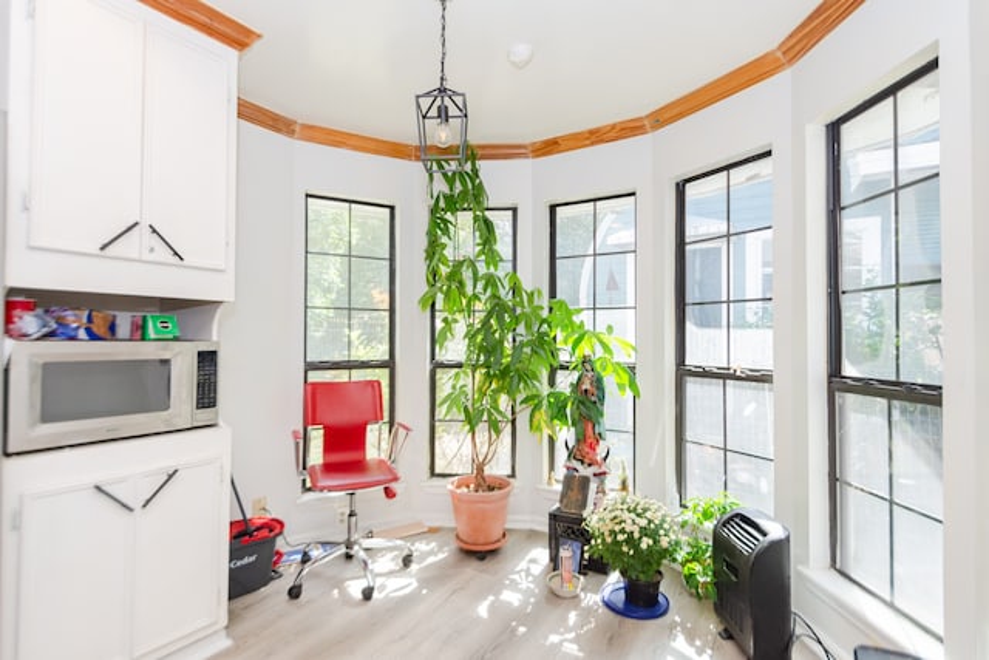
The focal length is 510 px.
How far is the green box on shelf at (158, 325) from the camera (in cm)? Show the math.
Opposite edges: (142, 327), (179, 327)
Actual size ≈ 14.6 cm
Apparent size = 179 - 142 = 37 px
Depth = focal length × actual size / apparent size = 510 × 14.6 / 37 = 201.2 cm
